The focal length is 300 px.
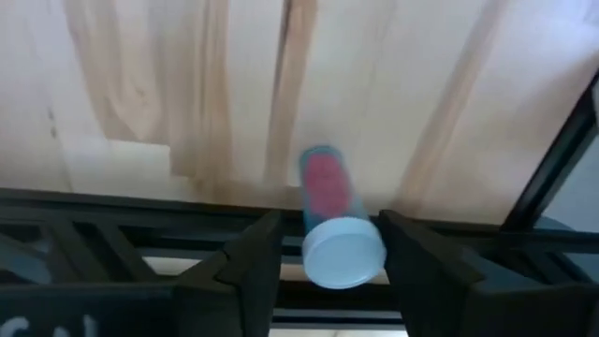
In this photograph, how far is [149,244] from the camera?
139 millimetres

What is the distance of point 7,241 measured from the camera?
12.7cm

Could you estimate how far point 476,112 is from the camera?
0.462 ft

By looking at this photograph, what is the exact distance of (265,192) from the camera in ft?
0.51

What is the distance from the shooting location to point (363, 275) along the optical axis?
0.321ft

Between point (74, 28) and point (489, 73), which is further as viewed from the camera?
point (489, 73)

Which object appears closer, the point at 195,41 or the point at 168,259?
the point at 195,41

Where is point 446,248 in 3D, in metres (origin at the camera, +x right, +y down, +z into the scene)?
(0.035, 0.019, 0.073)

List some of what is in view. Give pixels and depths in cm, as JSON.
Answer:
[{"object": "pink medicine bottle", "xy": [327, 187], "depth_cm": 11.6}, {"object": "white cap", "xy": [343, 252], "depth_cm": 9.4}]

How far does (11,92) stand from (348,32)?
0.14 m

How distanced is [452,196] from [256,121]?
0.11 meters

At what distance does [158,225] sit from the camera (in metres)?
0.14

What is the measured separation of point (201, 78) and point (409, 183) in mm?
112

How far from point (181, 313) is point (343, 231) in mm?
61

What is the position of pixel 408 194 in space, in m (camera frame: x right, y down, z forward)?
(0.057, 0.012, 0.162)

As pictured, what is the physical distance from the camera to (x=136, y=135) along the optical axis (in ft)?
0.43

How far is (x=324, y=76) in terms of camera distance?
126 millimetres
